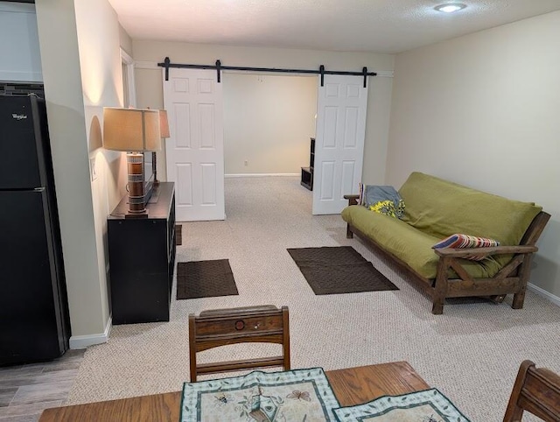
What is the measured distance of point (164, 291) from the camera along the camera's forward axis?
2.86 m

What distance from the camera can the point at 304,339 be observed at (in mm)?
2725

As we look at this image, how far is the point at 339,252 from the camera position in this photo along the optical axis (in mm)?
4426

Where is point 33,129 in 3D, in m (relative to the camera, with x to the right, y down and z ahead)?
(-1.32, -0.44, 2.14)

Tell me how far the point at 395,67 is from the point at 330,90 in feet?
3.42

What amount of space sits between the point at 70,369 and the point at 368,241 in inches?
115

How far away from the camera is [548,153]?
3.36m

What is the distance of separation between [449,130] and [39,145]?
13.5 ft

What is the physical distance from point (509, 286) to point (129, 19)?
416 centimetres

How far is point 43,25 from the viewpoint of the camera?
218cm

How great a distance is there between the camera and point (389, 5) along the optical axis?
123 inches

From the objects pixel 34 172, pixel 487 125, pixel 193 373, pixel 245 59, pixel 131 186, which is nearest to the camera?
pixel 193 373

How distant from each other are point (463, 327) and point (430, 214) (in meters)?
1.41

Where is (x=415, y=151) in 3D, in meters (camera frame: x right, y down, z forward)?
(1.81, -0.80, 5.34)

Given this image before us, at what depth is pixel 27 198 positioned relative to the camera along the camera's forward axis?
220cm

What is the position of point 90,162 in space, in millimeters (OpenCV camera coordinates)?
(-1154, -296, 2424)

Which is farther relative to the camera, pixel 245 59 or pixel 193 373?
pixel 245 59

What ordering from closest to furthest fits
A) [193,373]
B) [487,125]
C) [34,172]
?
[193,373]
[34,172]
[487,125]

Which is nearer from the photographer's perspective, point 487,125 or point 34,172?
point 34,172

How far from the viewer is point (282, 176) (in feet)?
30.3

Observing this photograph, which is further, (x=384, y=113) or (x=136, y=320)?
(x=384, y=113)

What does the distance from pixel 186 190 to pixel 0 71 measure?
311cm

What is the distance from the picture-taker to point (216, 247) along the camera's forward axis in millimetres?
4512
